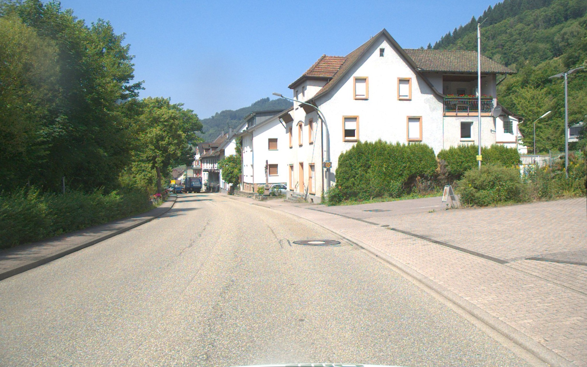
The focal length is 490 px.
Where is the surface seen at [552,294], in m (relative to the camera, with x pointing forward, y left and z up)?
(6.16, -3.17, -1.36)

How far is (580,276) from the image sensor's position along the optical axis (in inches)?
267

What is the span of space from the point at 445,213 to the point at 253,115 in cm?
4615

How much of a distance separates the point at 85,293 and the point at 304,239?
7147mm

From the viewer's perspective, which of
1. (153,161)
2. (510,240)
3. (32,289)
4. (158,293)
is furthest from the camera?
(153,161)

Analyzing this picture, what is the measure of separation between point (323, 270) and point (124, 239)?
27.1 ft

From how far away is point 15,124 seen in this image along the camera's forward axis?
47.1ft

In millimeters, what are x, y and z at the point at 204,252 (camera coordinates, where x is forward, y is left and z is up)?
(10860, 2067, -1513)

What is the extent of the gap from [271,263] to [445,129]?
3091cm

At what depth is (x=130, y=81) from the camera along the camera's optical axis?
31355mm

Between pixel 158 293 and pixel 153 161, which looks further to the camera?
pixel 153 161

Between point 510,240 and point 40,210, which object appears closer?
point 510,240

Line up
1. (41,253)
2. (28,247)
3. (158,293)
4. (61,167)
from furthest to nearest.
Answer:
(61,167) > (28,247) > (41,253) > (158,293)

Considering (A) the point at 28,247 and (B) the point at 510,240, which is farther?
(A) the point at 28,247

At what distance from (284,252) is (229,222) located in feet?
30.2

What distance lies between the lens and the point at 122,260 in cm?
1034

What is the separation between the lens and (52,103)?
20.2m

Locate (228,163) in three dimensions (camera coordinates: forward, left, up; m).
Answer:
(74.74, 10.63, 2.49)

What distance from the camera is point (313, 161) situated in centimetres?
3705

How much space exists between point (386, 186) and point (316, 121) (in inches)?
304

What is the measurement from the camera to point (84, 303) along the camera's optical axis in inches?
259

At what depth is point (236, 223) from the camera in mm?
19057

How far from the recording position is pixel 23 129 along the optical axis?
14535 mm
